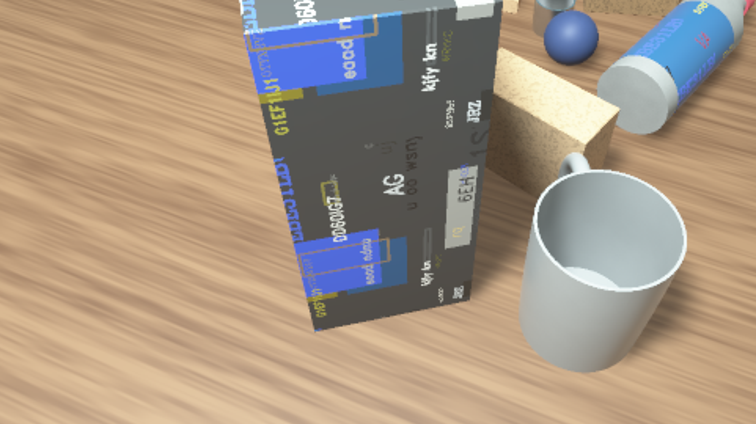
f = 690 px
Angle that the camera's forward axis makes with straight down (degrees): 38
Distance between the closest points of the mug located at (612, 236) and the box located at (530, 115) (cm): 0.5
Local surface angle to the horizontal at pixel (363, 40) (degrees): 90
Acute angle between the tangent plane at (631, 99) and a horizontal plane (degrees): 90
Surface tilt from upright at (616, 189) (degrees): 0
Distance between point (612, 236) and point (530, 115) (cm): 8.8
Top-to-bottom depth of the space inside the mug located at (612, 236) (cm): 8.6
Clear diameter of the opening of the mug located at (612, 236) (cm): 7.1
